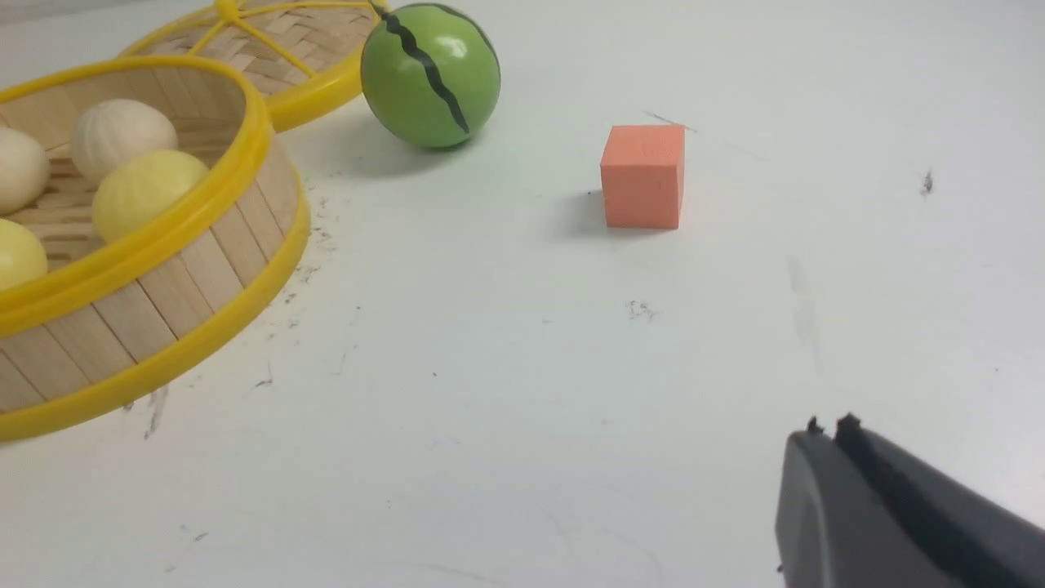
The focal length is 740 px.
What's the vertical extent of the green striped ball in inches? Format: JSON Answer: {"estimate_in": 2.9}
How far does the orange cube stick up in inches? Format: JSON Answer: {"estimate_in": 1.5}
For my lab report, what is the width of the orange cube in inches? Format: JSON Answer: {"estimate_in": 1.4}
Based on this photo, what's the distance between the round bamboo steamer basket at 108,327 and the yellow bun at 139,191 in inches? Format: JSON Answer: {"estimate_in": 2.6}
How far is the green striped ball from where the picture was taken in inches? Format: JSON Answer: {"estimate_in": 14.7}
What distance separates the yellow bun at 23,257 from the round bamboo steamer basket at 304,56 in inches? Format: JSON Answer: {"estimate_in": 9.5}
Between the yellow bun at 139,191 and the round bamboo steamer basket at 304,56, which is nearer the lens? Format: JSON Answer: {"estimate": "yellow bun"}
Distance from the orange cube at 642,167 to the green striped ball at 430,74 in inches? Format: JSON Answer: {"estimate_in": 4.9}
